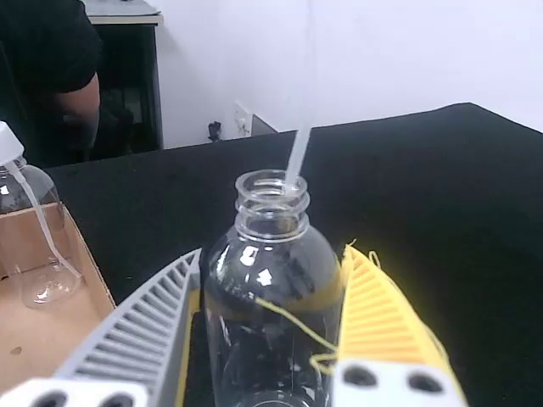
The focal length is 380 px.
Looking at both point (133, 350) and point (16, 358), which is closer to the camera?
point (133, 350)

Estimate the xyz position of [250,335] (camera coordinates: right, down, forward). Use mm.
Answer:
(-6, 41, 117)

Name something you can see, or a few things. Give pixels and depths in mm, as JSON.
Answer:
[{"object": "bottle", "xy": [271, 289], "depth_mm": 110}]

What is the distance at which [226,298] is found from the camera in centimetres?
11.3

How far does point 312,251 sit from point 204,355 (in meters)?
0.221

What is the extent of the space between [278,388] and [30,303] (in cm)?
34.0

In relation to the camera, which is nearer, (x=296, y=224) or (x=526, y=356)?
(x=296, y=224)

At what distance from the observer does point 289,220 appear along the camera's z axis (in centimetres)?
11.1

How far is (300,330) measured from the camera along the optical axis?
114 mm

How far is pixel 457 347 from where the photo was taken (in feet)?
0.981

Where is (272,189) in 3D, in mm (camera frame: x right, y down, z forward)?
(0, -4, 114)

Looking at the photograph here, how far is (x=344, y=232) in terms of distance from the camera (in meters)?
0.466

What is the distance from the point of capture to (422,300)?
352 mm

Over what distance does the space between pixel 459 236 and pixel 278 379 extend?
15.45 inches

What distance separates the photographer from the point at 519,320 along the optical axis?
32.1 centimetres

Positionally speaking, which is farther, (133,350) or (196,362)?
(196,362)

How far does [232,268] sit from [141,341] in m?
0.036

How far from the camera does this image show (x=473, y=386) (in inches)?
10.50
